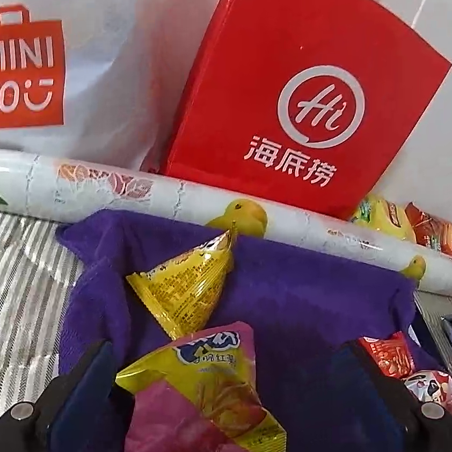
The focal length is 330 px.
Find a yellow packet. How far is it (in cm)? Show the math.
Position in the image: (183, 291)
Edges: (179, 255), (208, 320)
Apparent span = sqrt((208 - 179)^2 + (320 - 255)^2) = 71 px
Actual span: about 4.9 cm
Depth = focal length * actual span / apparent span = 330 * 4.9 / 71 = 22.8 cm
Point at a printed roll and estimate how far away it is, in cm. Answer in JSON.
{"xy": [124, 189], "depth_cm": 24.2}
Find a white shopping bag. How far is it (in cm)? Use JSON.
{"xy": [33, 44], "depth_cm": 17.0}
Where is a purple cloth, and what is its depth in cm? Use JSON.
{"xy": [313, 312], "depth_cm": 29.7}
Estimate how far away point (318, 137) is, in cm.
28.9
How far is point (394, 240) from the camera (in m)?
0.353
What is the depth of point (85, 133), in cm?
23.3
